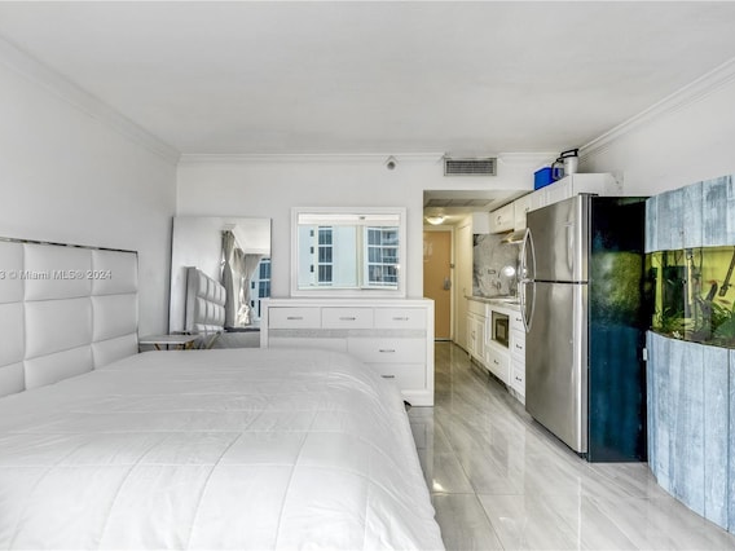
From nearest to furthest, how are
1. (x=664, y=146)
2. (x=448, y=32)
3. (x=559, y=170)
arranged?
(x=448, y=32) → (x=664, y=146) → (x=559, y=170)

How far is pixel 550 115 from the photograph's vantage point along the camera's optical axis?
308 centimetres

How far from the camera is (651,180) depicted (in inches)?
119

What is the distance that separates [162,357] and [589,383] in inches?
110

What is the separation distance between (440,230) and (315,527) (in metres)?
6.69

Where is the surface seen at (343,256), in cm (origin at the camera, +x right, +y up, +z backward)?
(-26, 20, -421)

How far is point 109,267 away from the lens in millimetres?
2739

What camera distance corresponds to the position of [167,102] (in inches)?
110

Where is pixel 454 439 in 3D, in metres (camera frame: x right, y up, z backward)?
(0.65, -1.23, -2.98)

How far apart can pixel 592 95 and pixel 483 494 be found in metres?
2.64

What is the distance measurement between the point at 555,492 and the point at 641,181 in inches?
94.5

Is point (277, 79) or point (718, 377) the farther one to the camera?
point (277, 79)

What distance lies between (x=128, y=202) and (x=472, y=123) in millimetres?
2870

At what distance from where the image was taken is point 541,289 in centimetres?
311

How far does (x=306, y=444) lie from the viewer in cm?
125

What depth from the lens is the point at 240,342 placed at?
156 inches

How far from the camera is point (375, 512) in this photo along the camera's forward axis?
3.42ft

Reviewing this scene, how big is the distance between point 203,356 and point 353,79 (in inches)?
78.3

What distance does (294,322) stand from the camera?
373cm

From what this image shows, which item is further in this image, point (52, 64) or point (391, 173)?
point (391, 173)

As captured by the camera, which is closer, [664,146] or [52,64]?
[52,64]

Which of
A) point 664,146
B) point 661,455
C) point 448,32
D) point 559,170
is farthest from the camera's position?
point 559,170

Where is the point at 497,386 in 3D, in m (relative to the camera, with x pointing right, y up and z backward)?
(1.45, -1.23, -4.44)
